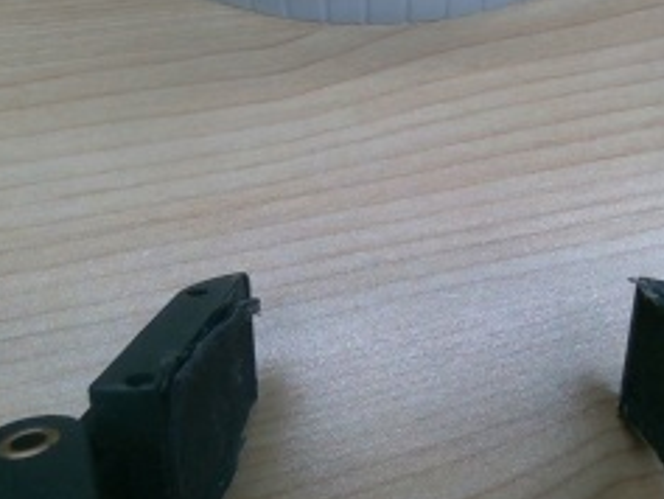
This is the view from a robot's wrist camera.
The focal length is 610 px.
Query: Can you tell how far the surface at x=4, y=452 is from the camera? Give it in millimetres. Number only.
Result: 62
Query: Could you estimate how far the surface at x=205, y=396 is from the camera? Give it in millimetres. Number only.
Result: 74
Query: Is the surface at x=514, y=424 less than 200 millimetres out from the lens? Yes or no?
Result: yes
